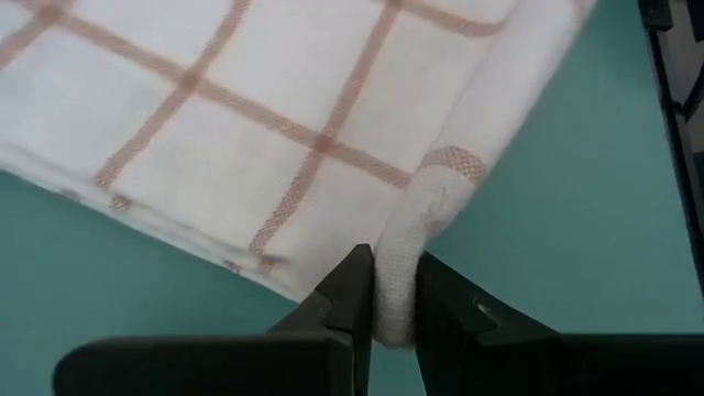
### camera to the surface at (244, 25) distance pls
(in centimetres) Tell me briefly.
It's about 15.5 cm away.

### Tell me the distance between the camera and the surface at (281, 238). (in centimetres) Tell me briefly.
It's 13.8 cm away.

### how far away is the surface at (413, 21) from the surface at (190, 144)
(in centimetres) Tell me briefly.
Looks like 11.6 cm.

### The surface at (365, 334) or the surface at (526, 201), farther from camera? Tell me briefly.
The surface at (526, 201) sits farther back.

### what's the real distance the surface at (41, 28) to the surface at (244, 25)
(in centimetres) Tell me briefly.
My estimate is 7.8 cm.

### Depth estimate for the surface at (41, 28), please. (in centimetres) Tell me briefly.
Maybe 13.9 cm.

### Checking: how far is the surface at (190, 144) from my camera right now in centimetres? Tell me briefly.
Maybe 14.2 cm.

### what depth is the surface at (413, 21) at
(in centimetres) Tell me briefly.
Maybe 16.8 cm.

